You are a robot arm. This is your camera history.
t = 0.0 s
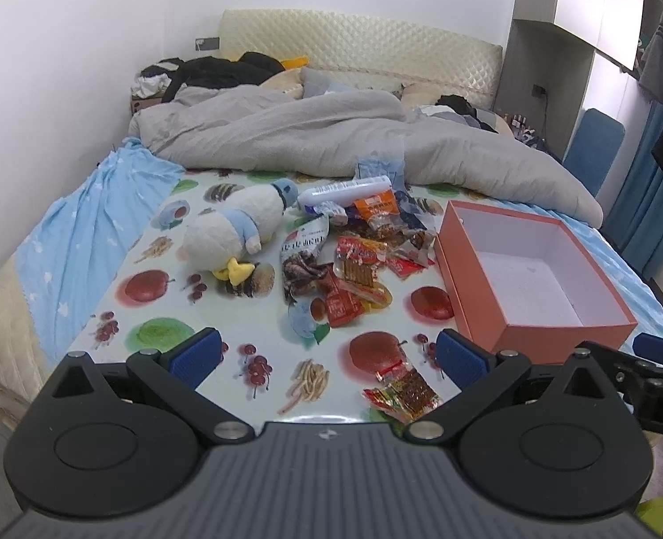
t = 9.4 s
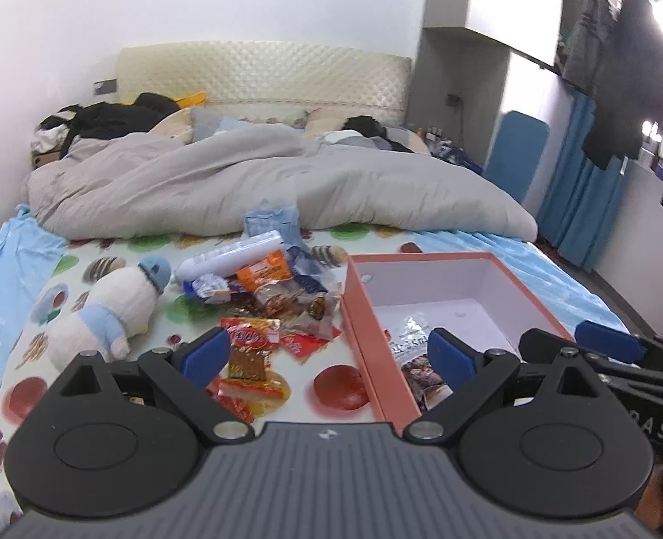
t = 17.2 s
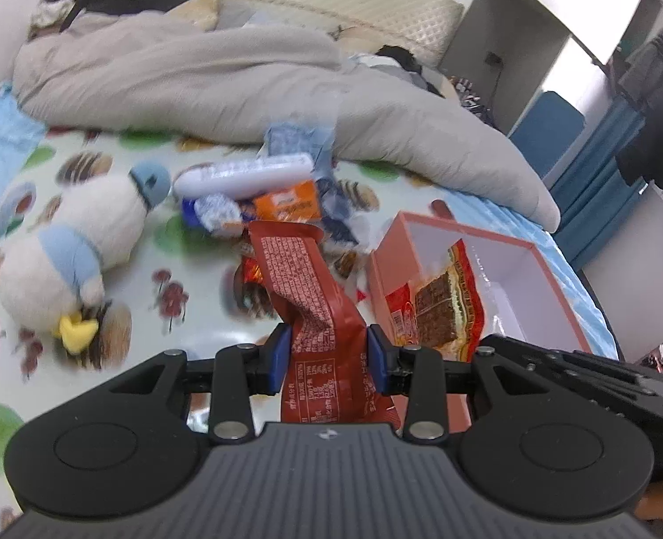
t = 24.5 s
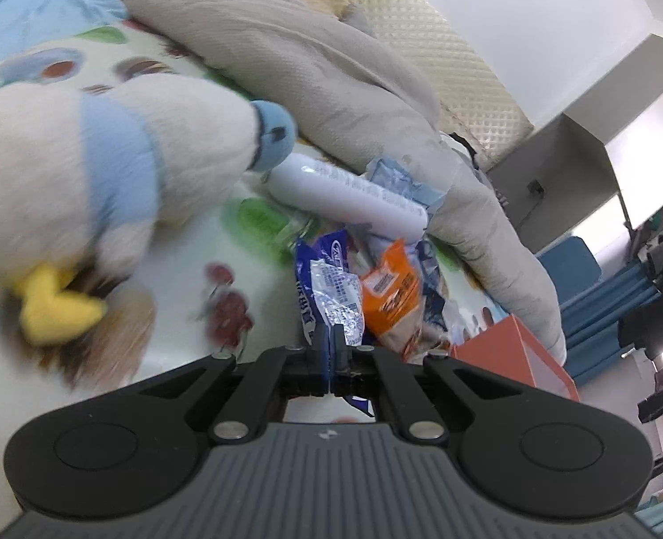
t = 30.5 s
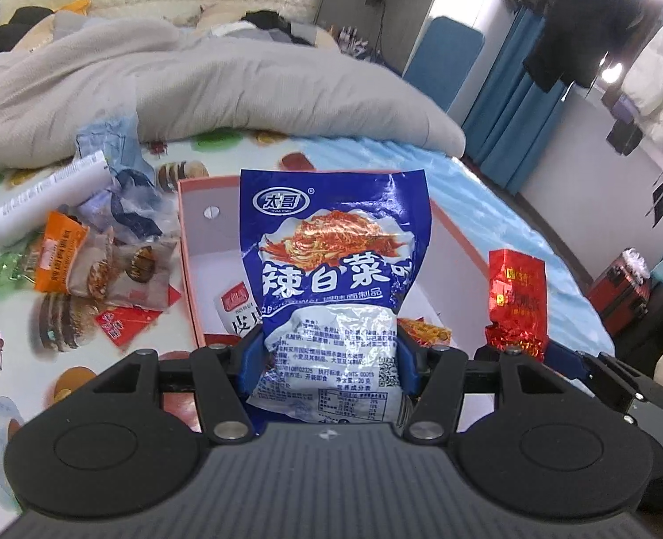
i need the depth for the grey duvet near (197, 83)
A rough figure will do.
50 centimeters
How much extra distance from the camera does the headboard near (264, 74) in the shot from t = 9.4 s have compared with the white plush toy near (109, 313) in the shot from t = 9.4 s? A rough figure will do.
123 centimeters
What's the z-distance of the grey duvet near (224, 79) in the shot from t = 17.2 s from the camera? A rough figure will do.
55 centimeters
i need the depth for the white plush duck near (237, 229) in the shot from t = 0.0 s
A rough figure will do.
52 centimeters
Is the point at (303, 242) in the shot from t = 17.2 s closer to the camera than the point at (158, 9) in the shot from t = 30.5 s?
yes
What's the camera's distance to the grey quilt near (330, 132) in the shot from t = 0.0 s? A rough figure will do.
87 centimeters
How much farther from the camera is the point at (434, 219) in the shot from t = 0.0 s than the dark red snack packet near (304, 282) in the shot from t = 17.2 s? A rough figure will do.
61 centimeters
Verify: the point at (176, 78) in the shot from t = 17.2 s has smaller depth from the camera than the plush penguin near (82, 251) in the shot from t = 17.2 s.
no
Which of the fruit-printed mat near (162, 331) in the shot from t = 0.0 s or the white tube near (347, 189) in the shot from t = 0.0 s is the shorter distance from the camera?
the fruit-printed mat
